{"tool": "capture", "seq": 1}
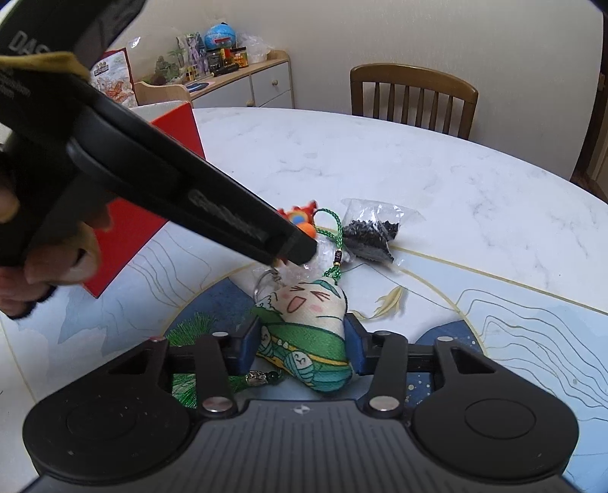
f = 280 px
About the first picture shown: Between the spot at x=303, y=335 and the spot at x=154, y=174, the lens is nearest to the spot at x=154, y=174.
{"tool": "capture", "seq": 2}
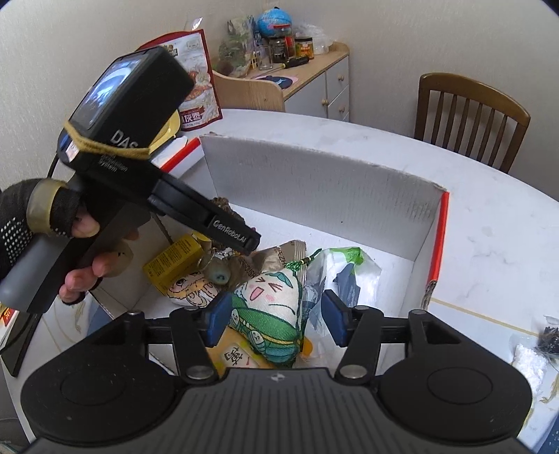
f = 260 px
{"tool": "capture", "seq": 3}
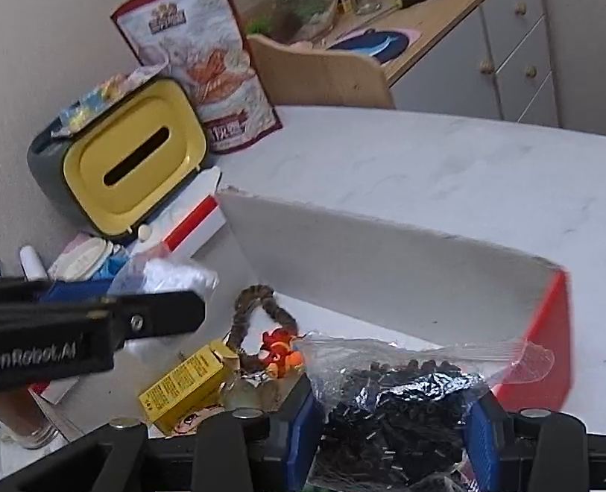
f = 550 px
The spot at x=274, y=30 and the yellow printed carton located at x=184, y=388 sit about fifty-eight centimetres from each other.
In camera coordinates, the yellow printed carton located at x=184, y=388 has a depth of forty centimetres.
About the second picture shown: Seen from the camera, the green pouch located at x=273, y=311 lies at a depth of seventeen centimetres.
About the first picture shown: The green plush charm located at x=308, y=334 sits thirteen centimetres from the camera.
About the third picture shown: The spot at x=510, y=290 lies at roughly twenty-nine centimetres from the camera.
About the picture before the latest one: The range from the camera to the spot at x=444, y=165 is thirty-six centimetres.
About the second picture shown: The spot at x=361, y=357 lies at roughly six centimetres from the camera.
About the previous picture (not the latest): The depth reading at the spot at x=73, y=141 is nine centimetres.
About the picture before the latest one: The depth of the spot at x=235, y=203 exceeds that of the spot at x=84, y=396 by thirty-two centimetres.
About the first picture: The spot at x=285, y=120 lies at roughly forty-seven centimetres from the camera.
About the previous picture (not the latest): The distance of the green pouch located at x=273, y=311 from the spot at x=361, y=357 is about eleven centimetres.
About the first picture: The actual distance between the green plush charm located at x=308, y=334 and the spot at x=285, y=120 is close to forty-four centimetres.
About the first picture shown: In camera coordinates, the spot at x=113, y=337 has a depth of nineteen centimetres.
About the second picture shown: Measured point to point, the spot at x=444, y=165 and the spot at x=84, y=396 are forty-eight centimetres apart.
